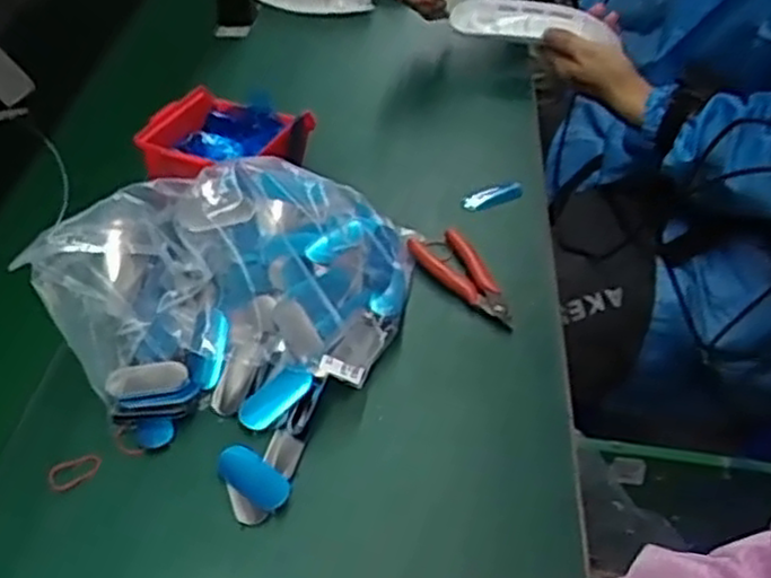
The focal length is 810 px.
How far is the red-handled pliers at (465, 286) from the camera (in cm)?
67.0
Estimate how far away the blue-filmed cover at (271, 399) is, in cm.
58.1
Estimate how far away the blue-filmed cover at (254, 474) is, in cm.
54.2
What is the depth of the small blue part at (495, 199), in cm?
76.7
